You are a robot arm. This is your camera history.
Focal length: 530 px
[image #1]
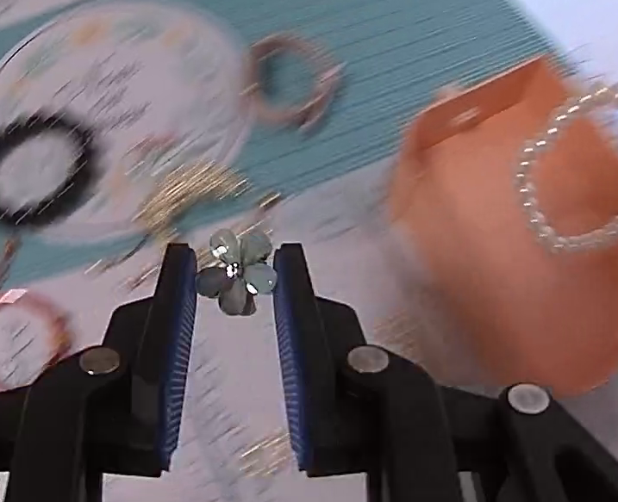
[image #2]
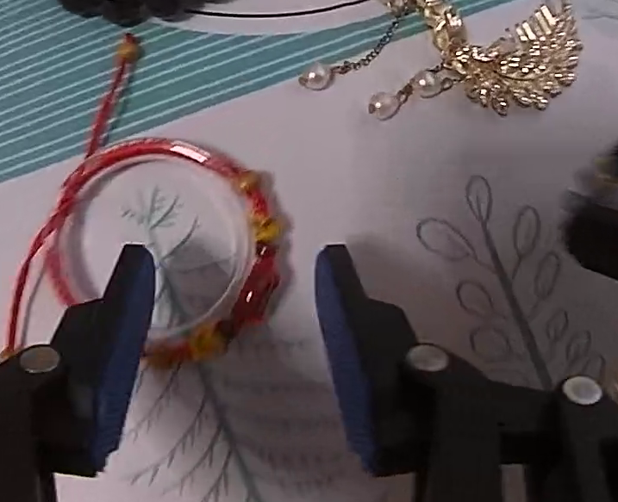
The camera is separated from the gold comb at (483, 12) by 158 mm.
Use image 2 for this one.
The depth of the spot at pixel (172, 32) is 151 mm.
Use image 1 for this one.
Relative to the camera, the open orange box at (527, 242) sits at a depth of 296 mm.
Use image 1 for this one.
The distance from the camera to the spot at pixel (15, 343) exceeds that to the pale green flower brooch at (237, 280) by 121 mm.
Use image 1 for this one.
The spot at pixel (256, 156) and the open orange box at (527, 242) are 171 mm apart.
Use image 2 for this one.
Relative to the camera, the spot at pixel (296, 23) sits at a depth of 154 mm.
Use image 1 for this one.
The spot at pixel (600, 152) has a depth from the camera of 290 mm.
